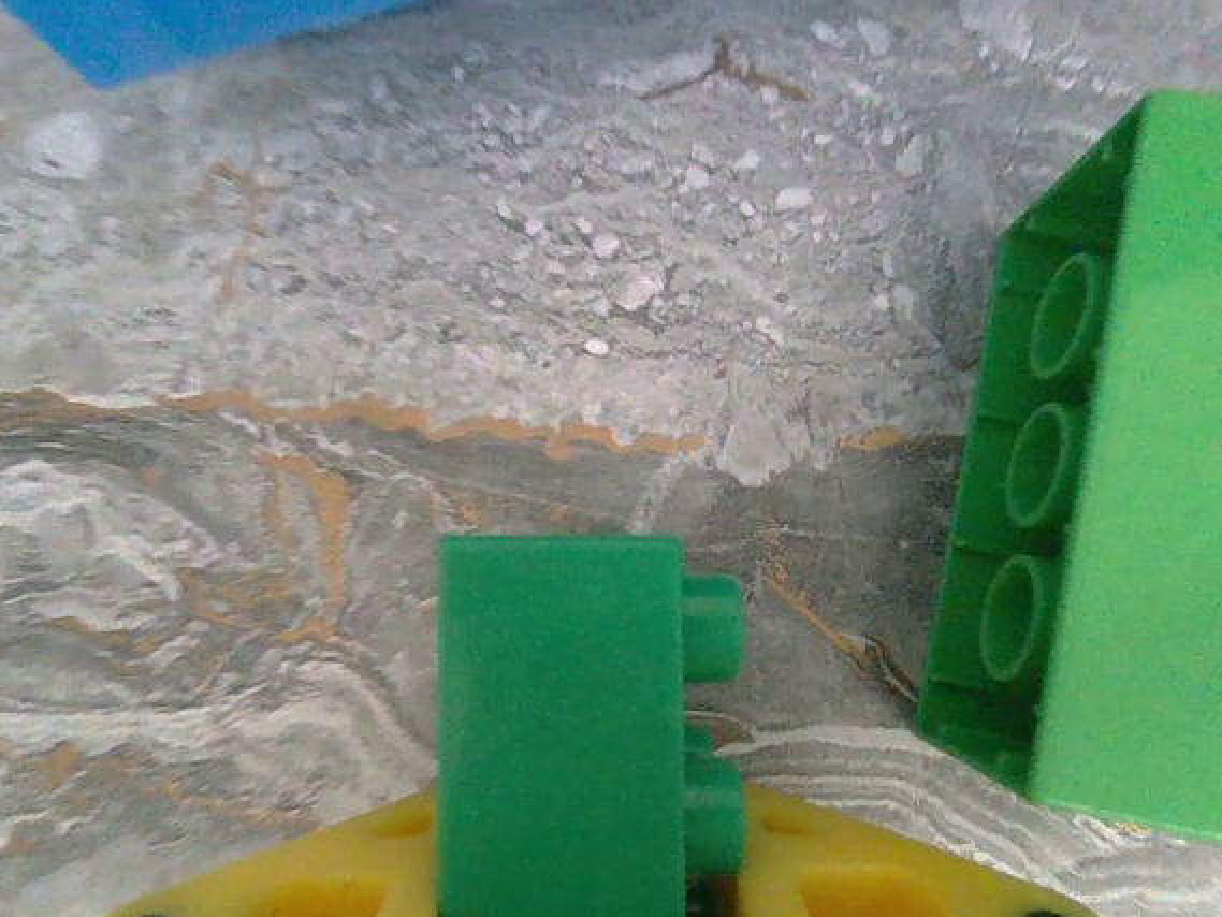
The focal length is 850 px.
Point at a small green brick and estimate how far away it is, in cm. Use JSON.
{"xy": [557, 772], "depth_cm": 6.6}
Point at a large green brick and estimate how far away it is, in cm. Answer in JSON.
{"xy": [1126, 471], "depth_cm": 7.1}
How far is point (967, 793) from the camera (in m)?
0.100
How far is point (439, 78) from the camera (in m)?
0.112
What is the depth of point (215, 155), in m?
0.114
